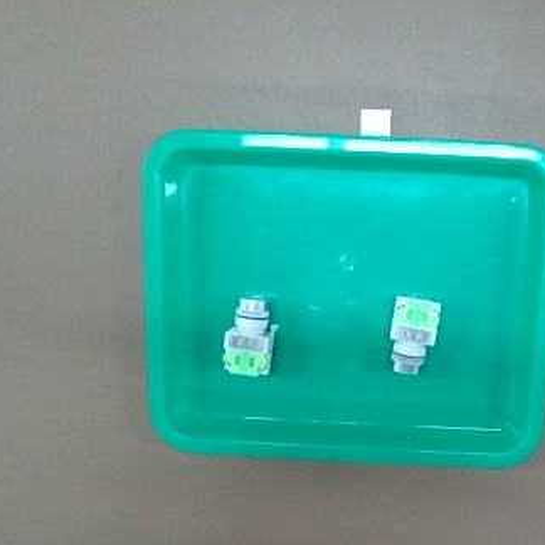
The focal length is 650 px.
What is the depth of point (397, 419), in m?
0.58
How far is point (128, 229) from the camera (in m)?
0.55
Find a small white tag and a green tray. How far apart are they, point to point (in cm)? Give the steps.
Small white tag: at (375, 121), depth ≈ 52.4 cm
Green tray: at (323, 226), depth ≈ 54.3 cm
Difference in the image plane ≈ 9.2 cm
Depth difference = 54.3 − 52.4 = 1.9 cm
Straight-line distance = √(difference in the image plane² + depth difference²) = √(9.2² + 1.9²) = 9.4 cm
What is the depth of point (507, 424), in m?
0.57
